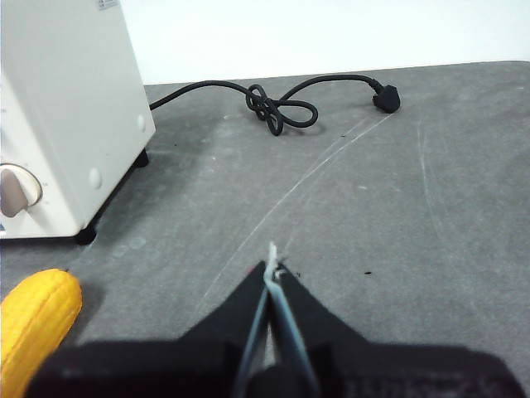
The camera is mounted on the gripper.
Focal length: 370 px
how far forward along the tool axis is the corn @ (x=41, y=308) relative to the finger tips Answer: 0.080m
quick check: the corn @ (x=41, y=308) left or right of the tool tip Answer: left
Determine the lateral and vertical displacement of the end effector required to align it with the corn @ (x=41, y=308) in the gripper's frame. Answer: 0.144m to the left; 0.078m down
